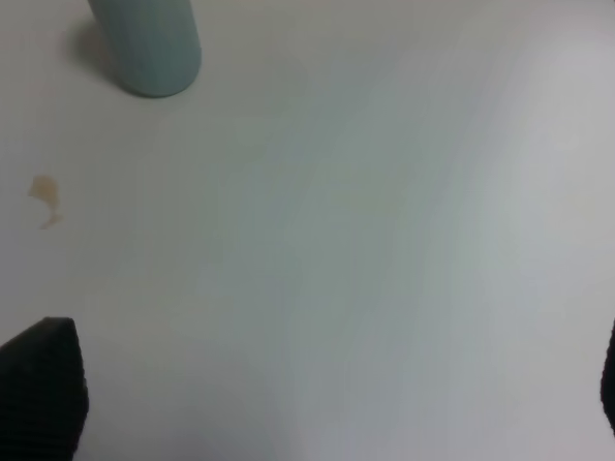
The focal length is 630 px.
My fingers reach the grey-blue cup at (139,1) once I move 4.7 inches left, 1.6 inches up and 13.4 inches forward.
